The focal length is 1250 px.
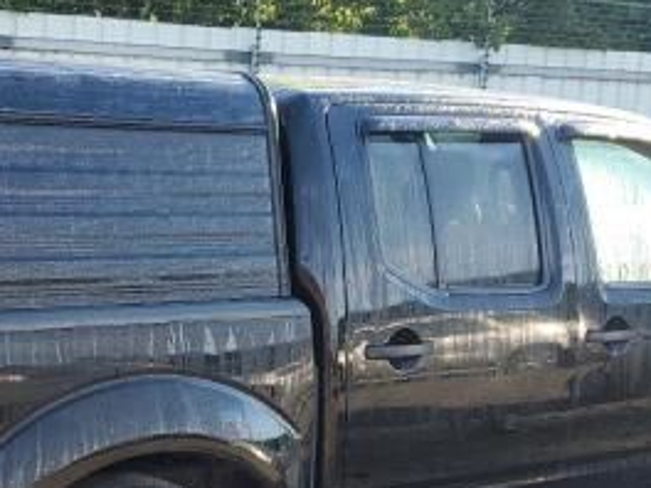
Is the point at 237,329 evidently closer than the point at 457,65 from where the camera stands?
Yes

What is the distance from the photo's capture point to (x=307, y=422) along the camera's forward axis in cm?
339

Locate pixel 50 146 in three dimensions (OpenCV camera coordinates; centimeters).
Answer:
(-68, -24, 307)

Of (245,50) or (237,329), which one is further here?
(245,50)

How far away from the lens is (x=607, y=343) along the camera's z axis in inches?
161

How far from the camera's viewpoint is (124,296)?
312cm

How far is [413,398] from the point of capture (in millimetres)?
3604

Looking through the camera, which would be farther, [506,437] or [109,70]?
[506,437]

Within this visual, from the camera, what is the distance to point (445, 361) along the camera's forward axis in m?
3.66

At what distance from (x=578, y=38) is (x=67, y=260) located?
1471 cm

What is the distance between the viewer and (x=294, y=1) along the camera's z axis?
577 inches

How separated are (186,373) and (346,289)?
1.85ft

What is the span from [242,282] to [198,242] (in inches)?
6.4

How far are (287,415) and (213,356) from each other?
295mm

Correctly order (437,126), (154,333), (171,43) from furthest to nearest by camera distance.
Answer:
(171,43) > (437,126) > (154,333)

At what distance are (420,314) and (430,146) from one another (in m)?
0.53

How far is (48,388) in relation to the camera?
2907 millimetres

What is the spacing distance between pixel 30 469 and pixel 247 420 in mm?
621

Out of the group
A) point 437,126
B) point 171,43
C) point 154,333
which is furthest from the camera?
point 171,43

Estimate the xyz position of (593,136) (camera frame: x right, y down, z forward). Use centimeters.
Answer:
(86, -34, 422)

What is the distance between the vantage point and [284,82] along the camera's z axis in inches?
146

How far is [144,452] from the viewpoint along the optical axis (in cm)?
305

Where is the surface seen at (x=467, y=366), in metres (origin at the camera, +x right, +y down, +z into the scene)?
(0.42, 0.36, 3.72)
